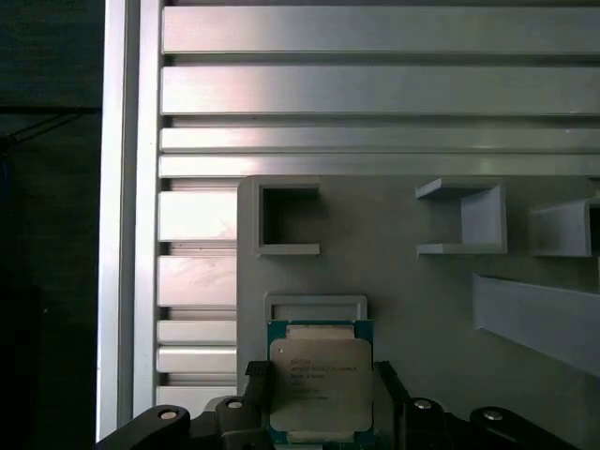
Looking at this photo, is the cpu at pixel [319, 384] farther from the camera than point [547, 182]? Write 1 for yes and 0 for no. 0
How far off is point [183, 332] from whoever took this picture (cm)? 22.7 cm
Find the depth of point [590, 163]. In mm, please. 231 mm
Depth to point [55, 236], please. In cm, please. 107.7 cm
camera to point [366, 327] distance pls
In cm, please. 15.8 cm
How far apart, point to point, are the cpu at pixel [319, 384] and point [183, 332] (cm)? 11.0 cm
